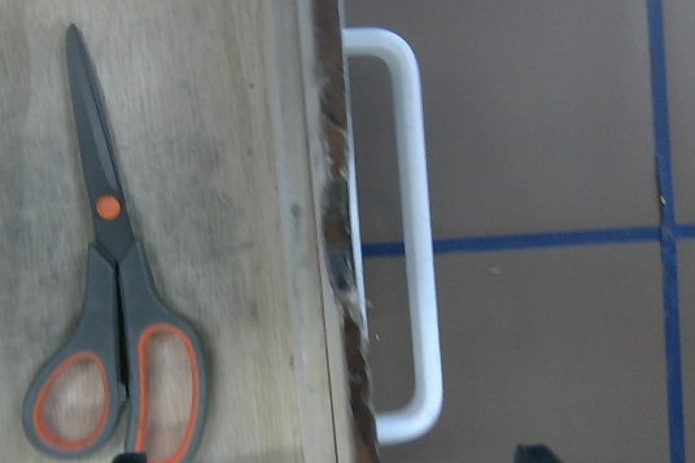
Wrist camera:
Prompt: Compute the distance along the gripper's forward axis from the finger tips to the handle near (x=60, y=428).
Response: approximately 9.6 cm

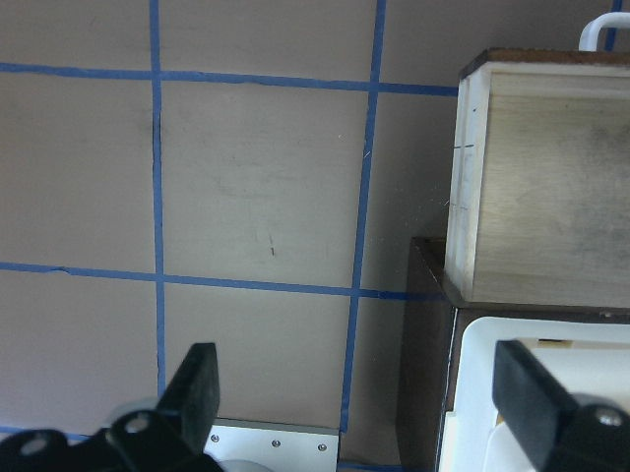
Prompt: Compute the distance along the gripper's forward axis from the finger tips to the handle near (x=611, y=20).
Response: approximately 21.7 cm

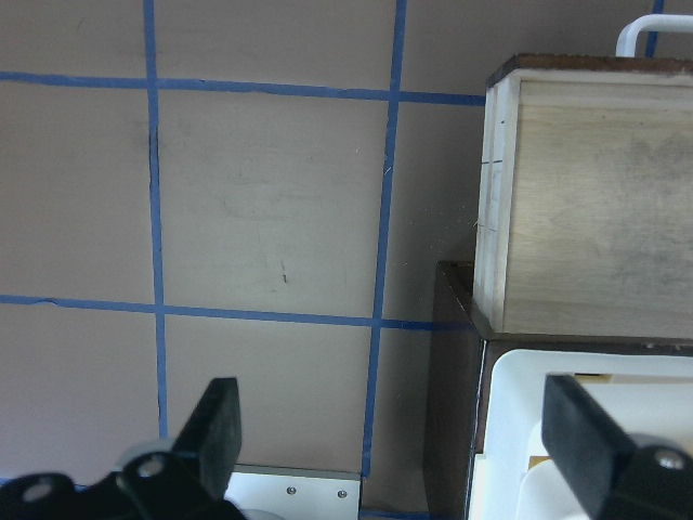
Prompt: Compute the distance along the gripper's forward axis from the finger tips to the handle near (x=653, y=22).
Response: approximately 22.0 cm

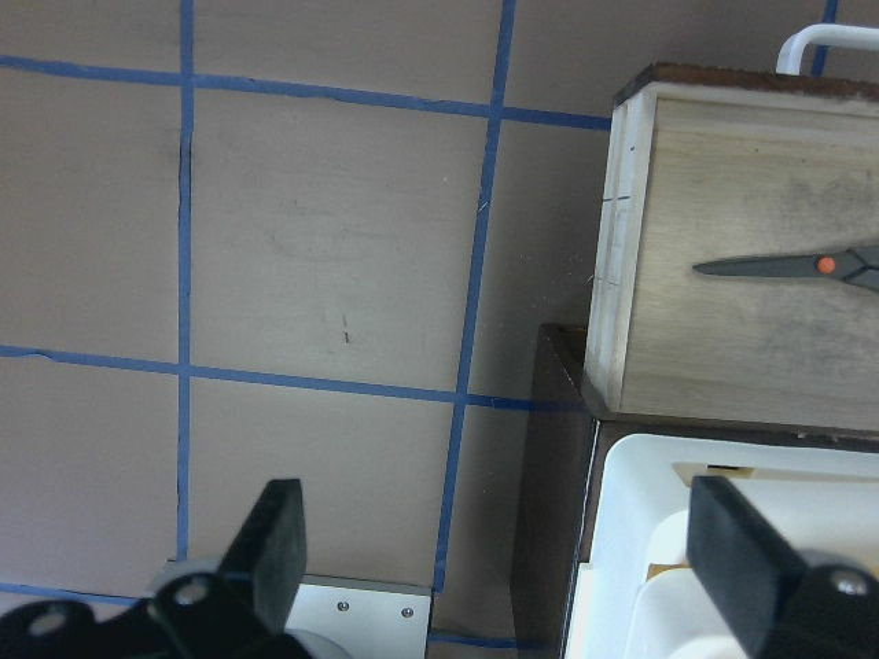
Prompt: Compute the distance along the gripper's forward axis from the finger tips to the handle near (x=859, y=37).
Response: approximately 23.0 cm

